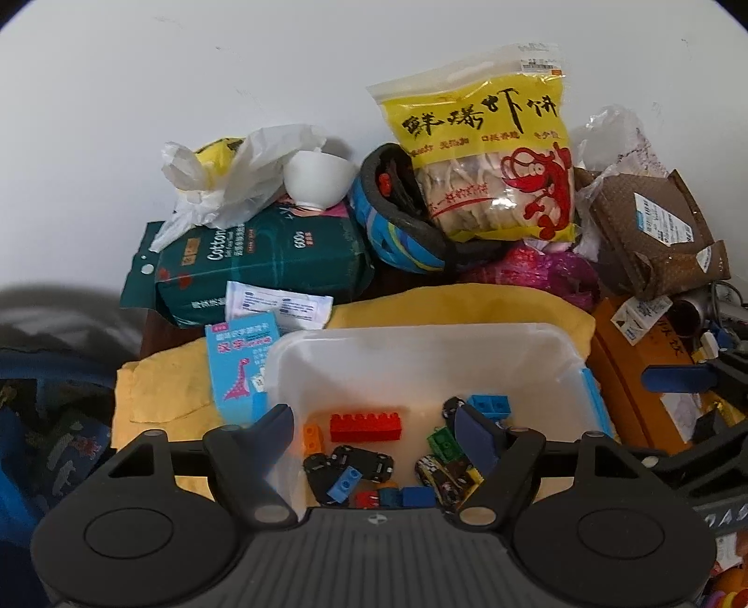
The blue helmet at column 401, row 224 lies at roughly 40 cm from the camera.
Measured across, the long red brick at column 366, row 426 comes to 3 cm.
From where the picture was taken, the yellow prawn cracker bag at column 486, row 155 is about 39 cm away.
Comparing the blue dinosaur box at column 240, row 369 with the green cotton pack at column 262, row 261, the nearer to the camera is the blue dinosaur box.
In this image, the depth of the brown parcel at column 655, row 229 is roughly 36 cm.
